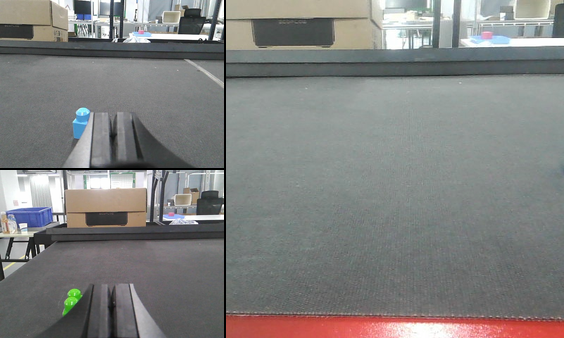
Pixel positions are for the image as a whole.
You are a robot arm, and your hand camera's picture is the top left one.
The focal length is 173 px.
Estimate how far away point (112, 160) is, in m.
0.073
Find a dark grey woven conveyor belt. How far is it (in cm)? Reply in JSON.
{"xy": [157, 87], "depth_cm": 57.0}
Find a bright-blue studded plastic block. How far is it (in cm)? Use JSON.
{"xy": [80, 123], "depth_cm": 32.5}
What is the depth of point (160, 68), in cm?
76.4
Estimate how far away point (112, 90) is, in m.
0.552
